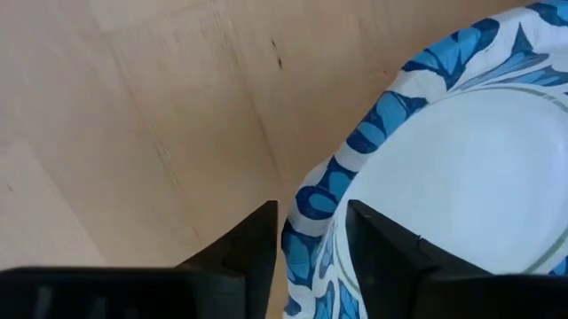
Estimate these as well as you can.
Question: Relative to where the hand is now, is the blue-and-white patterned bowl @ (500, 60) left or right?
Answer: right

